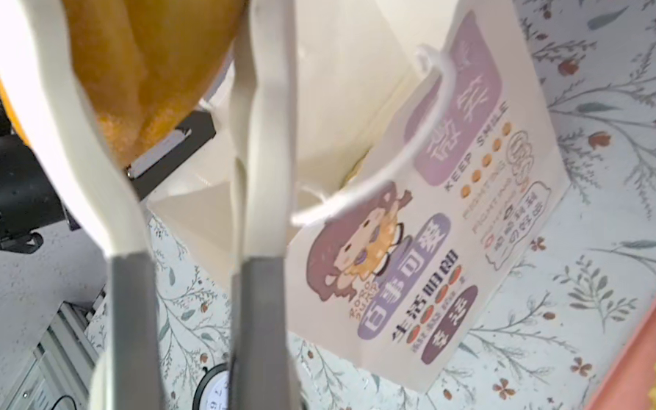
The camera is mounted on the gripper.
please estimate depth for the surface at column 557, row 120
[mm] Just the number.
503

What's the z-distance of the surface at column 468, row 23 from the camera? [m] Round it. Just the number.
0.28

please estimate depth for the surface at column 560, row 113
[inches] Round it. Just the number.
20

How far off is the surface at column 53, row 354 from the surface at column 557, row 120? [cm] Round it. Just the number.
69

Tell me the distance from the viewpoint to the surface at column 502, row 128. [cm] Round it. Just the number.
35

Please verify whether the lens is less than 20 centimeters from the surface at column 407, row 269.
no

